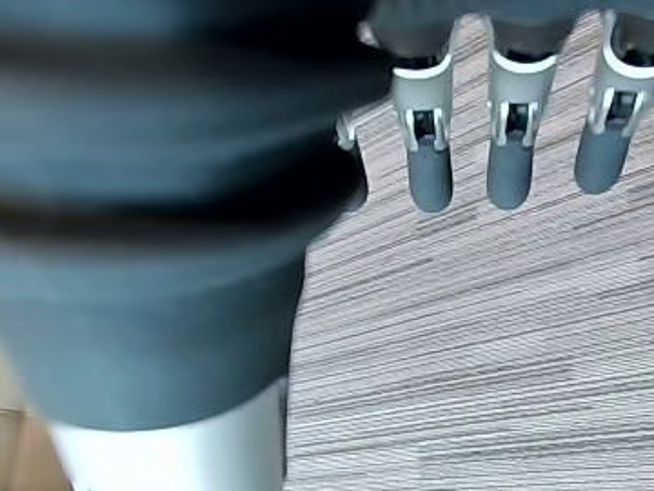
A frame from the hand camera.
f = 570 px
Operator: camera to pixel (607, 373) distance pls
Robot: Approximately 0.636 m.
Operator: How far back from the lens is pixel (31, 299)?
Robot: It's 0.057 m away.
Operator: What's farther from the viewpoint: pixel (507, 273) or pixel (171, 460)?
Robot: I'd go with pixel (507, 273).
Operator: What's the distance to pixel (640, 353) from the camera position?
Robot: Pixel (640, 353) sits about 0.620 m away.
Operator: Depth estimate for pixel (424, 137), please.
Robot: It's roughly 0.152 m from the lens.
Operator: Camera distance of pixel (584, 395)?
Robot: Roughly 0.647 m.
